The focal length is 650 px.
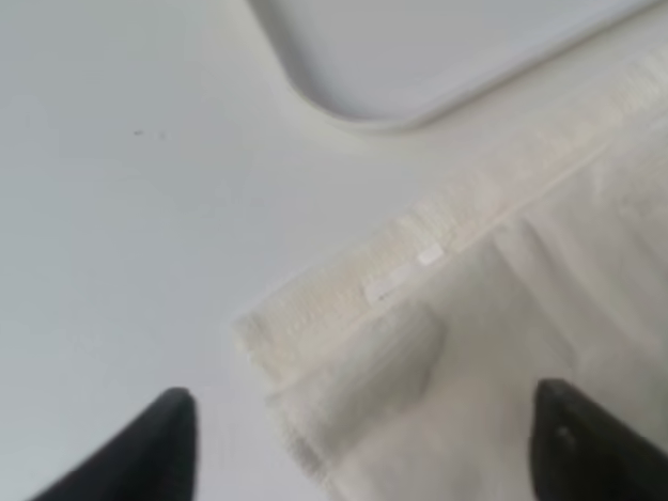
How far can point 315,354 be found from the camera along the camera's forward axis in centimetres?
18.9

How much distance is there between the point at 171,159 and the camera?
0.699 feet

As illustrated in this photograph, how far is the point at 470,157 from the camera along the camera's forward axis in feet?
0.657

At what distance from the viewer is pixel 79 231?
0.211 meters

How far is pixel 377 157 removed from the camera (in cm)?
20.4

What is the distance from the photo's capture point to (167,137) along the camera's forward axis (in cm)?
21.5

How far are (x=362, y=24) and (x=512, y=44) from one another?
0.049 m

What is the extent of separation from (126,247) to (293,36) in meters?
0.089

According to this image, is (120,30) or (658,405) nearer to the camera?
(658,405)

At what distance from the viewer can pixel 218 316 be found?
0.647ft

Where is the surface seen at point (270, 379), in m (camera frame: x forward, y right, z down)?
(0.190, -0.018, 0.038)

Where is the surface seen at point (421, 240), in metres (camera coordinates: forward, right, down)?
(0.194, 0.026, -0.003)

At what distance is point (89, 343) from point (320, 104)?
104 mm

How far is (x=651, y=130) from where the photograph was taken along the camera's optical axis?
19.5 cm

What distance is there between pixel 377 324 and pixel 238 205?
58 mm

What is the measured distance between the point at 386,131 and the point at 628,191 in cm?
7.3

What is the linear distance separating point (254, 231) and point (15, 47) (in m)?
0.115

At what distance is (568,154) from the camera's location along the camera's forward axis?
0.645ft

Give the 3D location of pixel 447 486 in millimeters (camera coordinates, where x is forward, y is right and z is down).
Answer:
(175, 30, 63)
